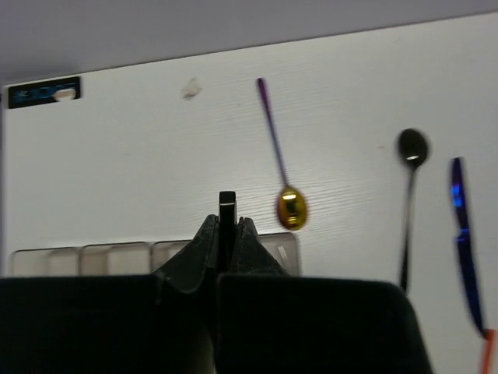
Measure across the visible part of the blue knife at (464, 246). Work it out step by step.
Actual size ≈ 20.3 cm
Edges: (453, 159), (476, 328)
Size in pixels = sqrt((476 - 453)^2 + (328 - 159)^2) = 171 px
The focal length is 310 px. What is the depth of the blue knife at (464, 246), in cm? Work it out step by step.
Depth = focal length * actual size / size in pixels = 310 * 20.3 / 171 = 36.8 cm
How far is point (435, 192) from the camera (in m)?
0.381
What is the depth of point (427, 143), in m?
0.385
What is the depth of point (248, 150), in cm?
40.2
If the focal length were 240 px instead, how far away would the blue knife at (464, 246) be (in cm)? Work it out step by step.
Depth = focal length * actual size / size in pixels = 240 * 20.3 / 171 = 28.5 cm
